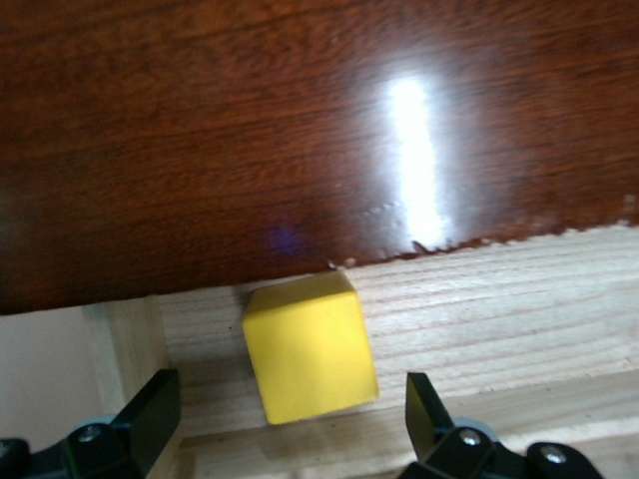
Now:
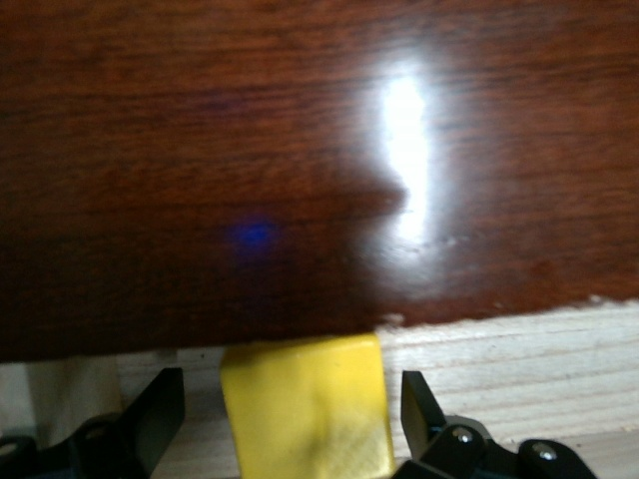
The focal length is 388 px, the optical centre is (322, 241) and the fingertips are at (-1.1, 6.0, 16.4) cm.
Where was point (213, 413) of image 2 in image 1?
[240, 374]
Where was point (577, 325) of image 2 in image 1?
[537, 287]
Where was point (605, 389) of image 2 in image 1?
[568, 341]
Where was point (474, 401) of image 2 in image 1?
[455, 356]
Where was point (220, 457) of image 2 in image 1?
[249, 410]
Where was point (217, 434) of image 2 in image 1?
[245, 392]
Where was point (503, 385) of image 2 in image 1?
[478, 341]
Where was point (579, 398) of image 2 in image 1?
[546, 350]
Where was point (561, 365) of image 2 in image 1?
[527, 322]
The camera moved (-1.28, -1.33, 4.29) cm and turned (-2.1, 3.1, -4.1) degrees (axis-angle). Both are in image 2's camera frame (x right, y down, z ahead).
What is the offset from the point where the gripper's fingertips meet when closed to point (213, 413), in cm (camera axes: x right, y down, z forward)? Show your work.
Same point in image 1: (240, 374)
Lens distortion: small
Corrected for the turn = (240, 374) rotated by (2.1, -3.1, 4.1) degrees = (210, 353)
Parallax in y = 353 - 413 = -60 px
Pixels from centre = 353 - 241 = 112 px
Depth = (focal length * move down - pixels from centre * move ahead) / parallax = (388 * (-1.33) - 112 * 4.29) / (-60) = (-516.04 - 480.48) / (-60) = -996.52 / (-60) = 16.6 cm
Right of the camera = (x - centre x) * depth / focal length = (213 - 322) * 16.6 / 388 = -4.7 cm
Down from the camera = (y - centre y) * depth / focal length = (413 - 241) * 16.6 / 388 = 7.4 cm
From the fingertips = (right, down, depth) - fingertips = (-4.7, 7.4, 16.6) - (-1.1, 6.0, 16.4) = (-3.6, 1.4, 0.2) cm
Between the fingers? maybe
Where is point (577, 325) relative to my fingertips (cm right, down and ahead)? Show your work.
Same point in image 1: (537, 287)
Lens distortion: small
Corrected for the turn = (537, 287) rotated by (2.1, -3.1, 4.1) degrees = (506, 286)
Parallax in x = 506 - 577 = -71 px
Pixels from centre = 506 - 322 = 184 px
Depth = (focal length * move right - pixels from centre * move ahead) / parallax = (388 * (-1.28) - 184 * 4.29) / (-71) = (-496.64 - 789.36) / (-71) = -1286 / (-71) = 18.1 cm
Right of the camera ≈ 12.0 cm
Down from the camera ≈ 4.0 cm
From the fingertips = (right, down, depth) - fingertips = (12.0, 4.0, 18.1) - (-1.1, 6.0, 16.4) = (13.1, -2.0, 1.7) cm
Between the fingers? no
